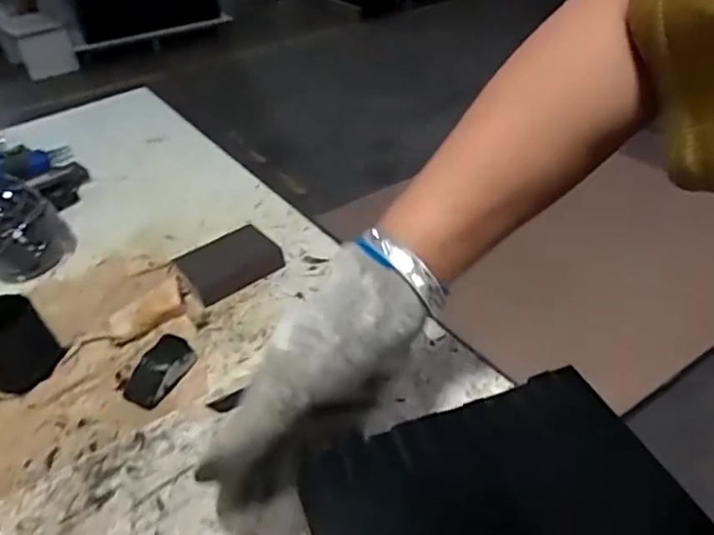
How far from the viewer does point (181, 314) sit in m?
0.582

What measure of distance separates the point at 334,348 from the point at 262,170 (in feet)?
7.945

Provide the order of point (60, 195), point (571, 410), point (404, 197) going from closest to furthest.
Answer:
1. point (571, 410)
2. point (404, 197)
3. point (60, 195)

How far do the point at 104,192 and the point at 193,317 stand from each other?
0.355 metres

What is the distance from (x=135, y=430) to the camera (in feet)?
1.532

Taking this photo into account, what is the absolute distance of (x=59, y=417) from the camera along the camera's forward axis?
0.501 m

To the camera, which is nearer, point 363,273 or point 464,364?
point 363,273

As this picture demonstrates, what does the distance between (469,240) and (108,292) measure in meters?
0.433

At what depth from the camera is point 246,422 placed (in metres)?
0.288

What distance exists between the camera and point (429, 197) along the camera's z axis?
31.3cm

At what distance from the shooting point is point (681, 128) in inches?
10.60

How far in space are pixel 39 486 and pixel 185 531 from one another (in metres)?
0.127

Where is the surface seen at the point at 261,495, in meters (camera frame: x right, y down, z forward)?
(-0.055, 0.133, 0.347)

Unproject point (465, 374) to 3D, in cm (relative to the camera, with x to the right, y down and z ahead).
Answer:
(8.9, 8.8, 49.0)

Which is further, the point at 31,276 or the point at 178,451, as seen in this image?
the point at 31,276

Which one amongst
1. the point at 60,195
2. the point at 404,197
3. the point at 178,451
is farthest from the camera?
the point at 60,195

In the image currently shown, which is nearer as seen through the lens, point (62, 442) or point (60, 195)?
point (62, 442)

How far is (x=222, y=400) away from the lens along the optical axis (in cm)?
48.7

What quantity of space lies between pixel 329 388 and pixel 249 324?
11.52 inches

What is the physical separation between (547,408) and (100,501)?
12.65 inches

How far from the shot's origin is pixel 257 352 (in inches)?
21.61

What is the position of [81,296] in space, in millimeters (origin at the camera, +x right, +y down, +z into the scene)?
(-288, 30, 625)

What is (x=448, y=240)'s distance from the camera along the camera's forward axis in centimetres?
32.2
